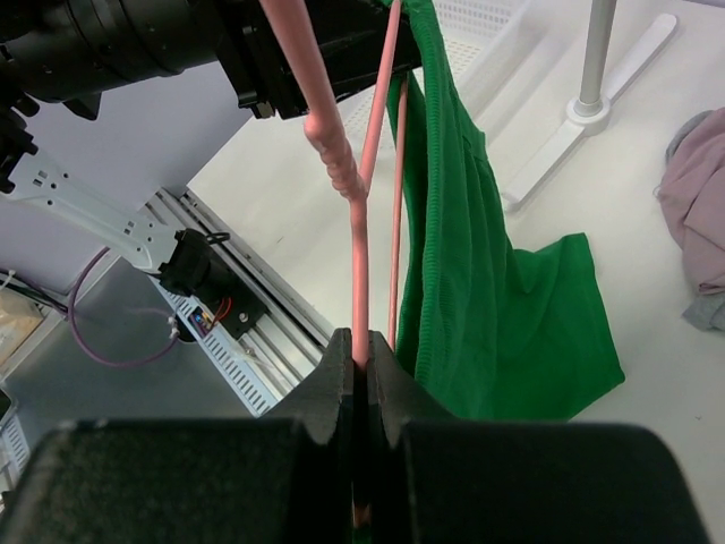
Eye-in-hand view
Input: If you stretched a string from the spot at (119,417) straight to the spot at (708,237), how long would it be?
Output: 0.839m.
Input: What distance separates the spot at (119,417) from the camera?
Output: 0.702m.
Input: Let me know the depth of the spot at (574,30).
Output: 0.696m.
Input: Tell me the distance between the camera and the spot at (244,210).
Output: 0.789m.
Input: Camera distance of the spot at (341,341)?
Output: 0.124m.
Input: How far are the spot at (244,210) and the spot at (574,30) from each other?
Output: 0.620m.
